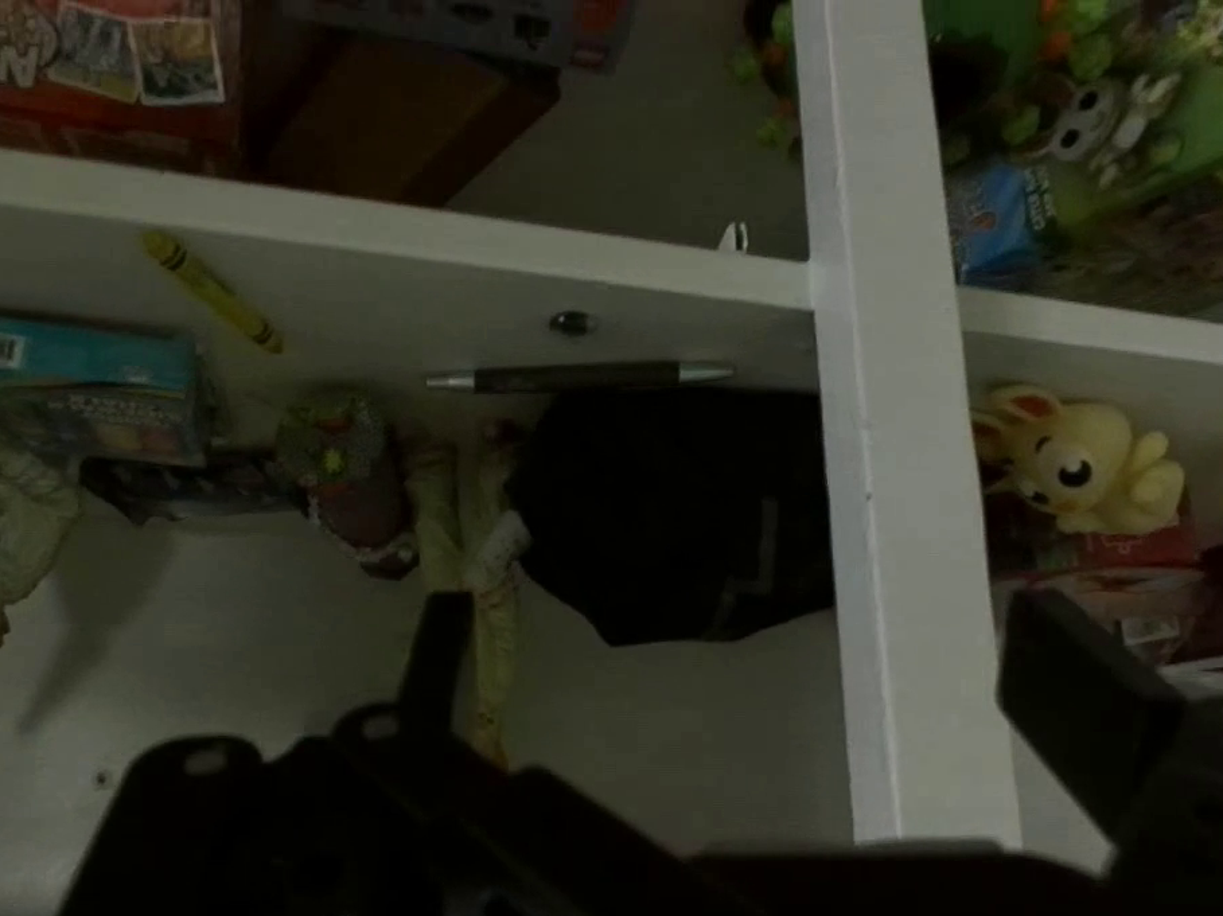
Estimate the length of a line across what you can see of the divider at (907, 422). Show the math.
True size ≈ 4.9 cm
Opposite edges: (824, 431), (967, 417)
Apparent size = √((967 − 824)² + (431 − 417)²) = 144 px
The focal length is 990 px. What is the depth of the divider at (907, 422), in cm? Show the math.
Distance from the camera = focal length × true size ÷ apparent size = 990 × 4.9 ÷ 144 = 33.7 cm
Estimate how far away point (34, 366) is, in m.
0.376
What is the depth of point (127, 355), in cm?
38.5
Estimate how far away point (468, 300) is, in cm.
37.9
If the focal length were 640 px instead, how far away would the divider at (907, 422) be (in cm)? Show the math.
Distance from the camera = focal length × true size ÷ apparent size = 640 × 4.9 ÷ 144 = 21.8 cm
